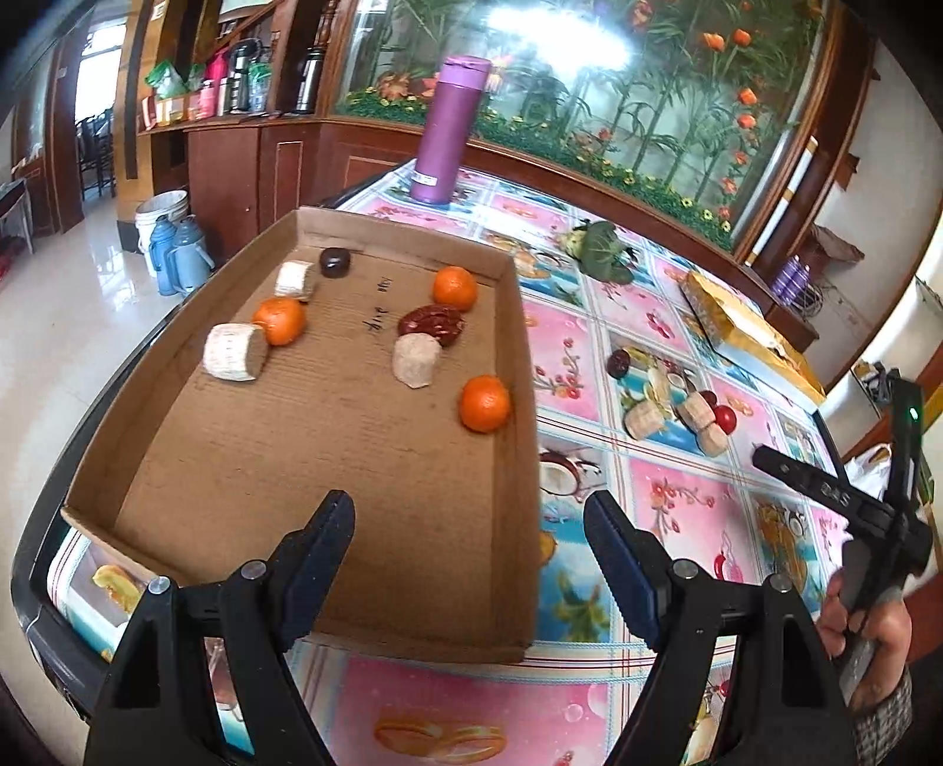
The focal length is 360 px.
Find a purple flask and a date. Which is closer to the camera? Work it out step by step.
Purple flask: at (457, 107), depth ~ 34.6 cm
Date: at (437, 320), depth ~ 22.9 cm
Comparison: 22.9 < 34.6
Closer: date
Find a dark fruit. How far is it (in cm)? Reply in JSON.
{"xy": [617, 365], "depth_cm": 28.3}
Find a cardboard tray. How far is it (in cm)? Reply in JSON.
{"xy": [198, 469], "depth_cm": 14.2}
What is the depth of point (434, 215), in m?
0.417
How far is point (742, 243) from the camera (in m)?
1.126
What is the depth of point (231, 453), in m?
0.154
